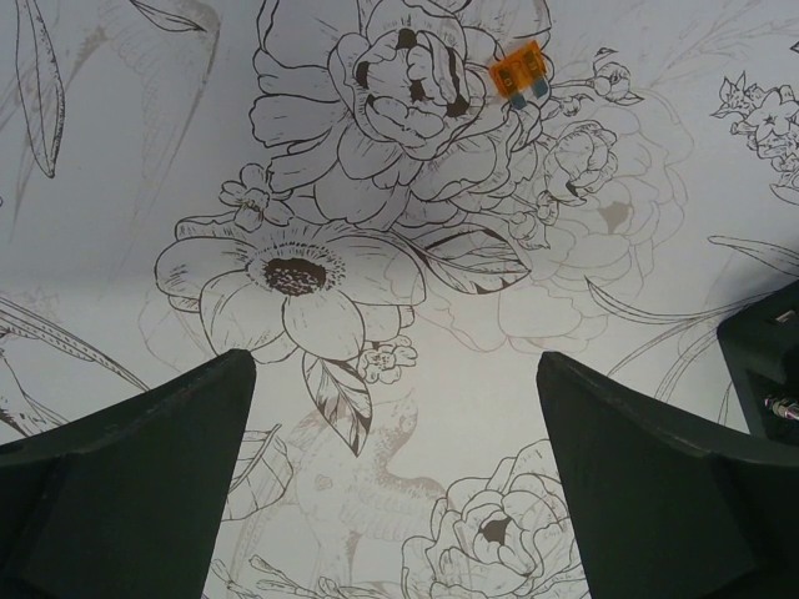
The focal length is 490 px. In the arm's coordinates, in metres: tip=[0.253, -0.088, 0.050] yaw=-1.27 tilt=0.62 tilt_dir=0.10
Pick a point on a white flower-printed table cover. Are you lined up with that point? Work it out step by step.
White flower-printed table cover: pixel (303, 184)
Going straight down, the gripper lands at: (368, 315)
Error right in the image ≈ -0.022 m
Error up in the image ≈ 0.052 m
Image right, in the arm's axes = (cos(yaw), sin(yaw)) = (cos(-1.27), sin(-1.27)) = (0.296, -0.955)
Image up, in the arm's axes = (-sin(yaw), cos(yaw)) = (0.955, 0.296)
Move = error right × image right + error up × image up = -0.022 × (0.296, -0.955) + 0.052 × (0.955, 0.296) = (0.043, 0.036) m
New position = tip + move = (0.253, -0.088) + (0.043, 0.036) = (0.296, -0.052) m
Length of the move = √(0.043² + 0.036²) = 0.056 m
Lined up (within 0.02 m)? 0.056 ≥ 0.02, so no
